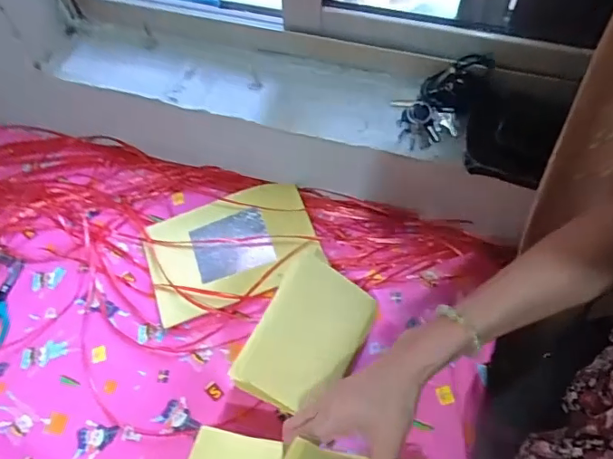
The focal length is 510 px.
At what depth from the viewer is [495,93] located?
1.994 feet

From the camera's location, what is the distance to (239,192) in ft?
2.468

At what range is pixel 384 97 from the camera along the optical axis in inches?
26.48

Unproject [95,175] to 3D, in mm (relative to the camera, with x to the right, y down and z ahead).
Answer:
(-336, -86, 804)

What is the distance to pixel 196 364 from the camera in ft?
2.091

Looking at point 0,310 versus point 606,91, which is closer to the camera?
point 606,91

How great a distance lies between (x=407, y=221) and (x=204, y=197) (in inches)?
12.13

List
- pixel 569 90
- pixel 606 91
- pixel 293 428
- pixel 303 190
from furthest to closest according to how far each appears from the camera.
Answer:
1. pixel 303 190
2. pixel 569 90
3. pixel 293 428
4. pixel 606 91

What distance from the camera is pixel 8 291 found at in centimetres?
70.8

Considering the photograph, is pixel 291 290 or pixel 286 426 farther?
pixel 291 290

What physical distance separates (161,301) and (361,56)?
0.420 m

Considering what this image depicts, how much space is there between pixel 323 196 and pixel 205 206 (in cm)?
17.4

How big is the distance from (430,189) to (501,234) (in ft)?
0.402

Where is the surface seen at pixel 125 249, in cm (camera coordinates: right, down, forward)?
(-26.3, 2.9, 73.4)

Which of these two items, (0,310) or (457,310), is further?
(0,310)

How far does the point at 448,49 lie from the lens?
60.9 centimetres

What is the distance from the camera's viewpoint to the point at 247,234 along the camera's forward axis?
2.378ft

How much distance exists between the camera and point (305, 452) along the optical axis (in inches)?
15.84

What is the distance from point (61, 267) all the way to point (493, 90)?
2.057ft

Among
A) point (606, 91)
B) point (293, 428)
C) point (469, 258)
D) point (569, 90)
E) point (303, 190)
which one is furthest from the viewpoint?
point (303, 190)

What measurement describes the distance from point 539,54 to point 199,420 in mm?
582

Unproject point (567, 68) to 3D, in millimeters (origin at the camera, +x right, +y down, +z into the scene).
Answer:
(297, -183, 577)

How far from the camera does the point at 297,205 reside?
738 mm
